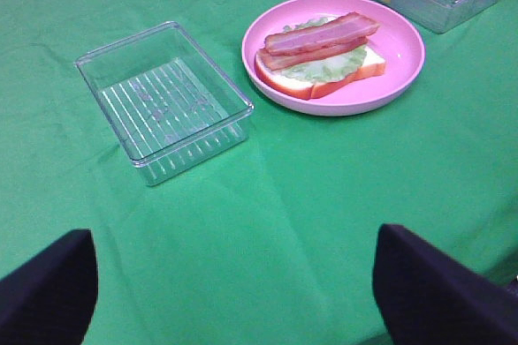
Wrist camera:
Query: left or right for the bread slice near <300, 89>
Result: Right
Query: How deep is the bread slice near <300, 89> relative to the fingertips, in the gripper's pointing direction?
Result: 14.7 inches
